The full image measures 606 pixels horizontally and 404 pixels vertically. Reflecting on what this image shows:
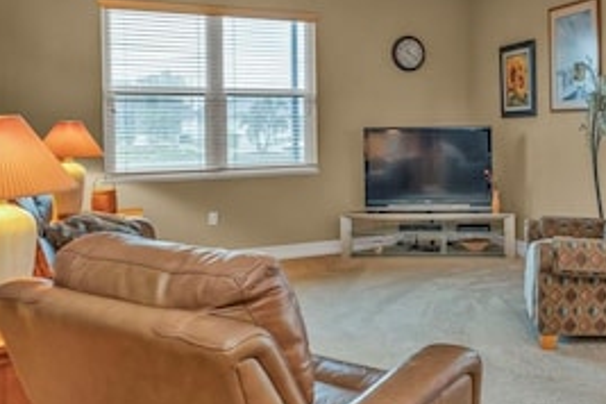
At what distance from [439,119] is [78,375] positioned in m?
5.49

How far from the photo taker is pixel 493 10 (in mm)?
6019

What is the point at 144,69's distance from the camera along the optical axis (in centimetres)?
587

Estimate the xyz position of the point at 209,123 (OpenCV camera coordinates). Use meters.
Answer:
(-0.75, -0.71, 6.04)

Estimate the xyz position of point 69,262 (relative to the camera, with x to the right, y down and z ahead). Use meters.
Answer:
(-0.48, 0.12, 1.62)

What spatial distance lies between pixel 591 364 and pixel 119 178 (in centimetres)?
410

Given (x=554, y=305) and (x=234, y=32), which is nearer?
(x=554, y=305)

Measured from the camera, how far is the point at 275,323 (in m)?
1.33

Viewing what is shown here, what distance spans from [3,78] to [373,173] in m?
2.96

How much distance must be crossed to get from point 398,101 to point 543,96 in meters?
1.58

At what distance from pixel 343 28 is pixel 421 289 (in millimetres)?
2731

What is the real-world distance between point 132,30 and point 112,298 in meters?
4.73

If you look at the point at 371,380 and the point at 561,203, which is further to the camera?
the point at 561,203

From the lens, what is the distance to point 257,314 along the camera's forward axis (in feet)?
4.33

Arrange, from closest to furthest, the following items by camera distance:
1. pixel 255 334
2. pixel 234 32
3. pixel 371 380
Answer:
pixel 255 334 < pixel 371 380 < pixel 234 32

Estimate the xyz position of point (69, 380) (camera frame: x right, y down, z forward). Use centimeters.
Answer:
(-46, 36, 156)

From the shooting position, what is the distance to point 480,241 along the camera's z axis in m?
5.82

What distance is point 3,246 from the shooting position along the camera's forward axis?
8.43 feet

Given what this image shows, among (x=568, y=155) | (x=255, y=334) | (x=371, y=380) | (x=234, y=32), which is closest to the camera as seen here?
(x=255, y=334)

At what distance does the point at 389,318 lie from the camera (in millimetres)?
4218

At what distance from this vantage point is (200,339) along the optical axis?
1.23 m

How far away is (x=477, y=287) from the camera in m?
4.78

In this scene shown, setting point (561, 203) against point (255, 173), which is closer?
point (561, 203)
